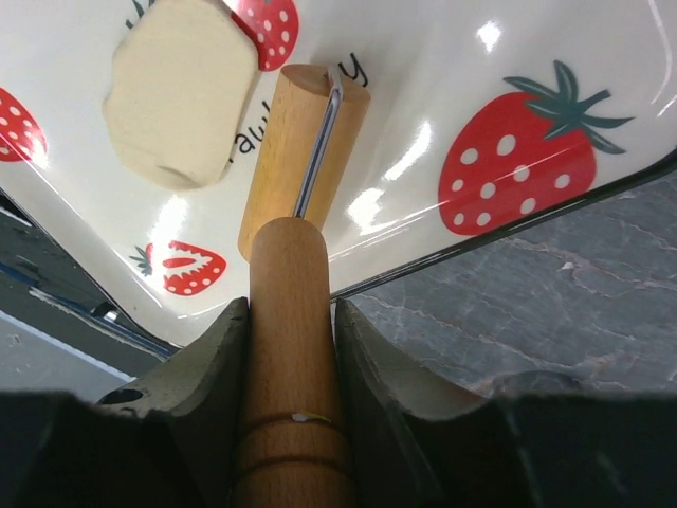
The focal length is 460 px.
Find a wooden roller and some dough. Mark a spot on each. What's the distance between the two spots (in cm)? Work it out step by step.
Wooden roller: at (293, 470), depth ≈ 9.1 cm
Dough: at (184, 66), depth ≈ 22.2 cm
Difference in the image plane ≈ 14.6 cm
Depth difference = 22.2 - 9.1 = 13.1 cm
Total distance = √(difference in the image plane² + depth difference²) = √(14.6² + 13.1²) = 19.6 cm
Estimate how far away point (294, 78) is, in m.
0.18
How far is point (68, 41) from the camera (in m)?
0.23
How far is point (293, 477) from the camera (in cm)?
8.9
